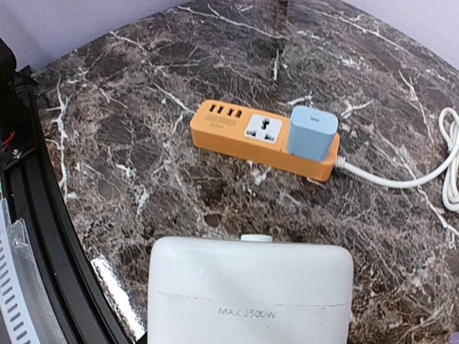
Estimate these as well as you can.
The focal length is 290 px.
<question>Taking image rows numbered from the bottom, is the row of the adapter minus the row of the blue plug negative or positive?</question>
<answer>negative</answer>
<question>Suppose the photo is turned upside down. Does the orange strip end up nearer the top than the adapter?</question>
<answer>no</answer>
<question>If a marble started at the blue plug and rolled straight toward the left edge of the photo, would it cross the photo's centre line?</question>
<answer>yes</answer>
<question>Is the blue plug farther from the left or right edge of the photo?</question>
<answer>left</answer>
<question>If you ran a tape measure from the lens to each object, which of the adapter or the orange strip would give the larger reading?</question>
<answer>the orange strip</answer>
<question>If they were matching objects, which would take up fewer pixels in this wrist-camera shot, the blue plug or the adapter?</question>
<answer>the blue plug</answer>
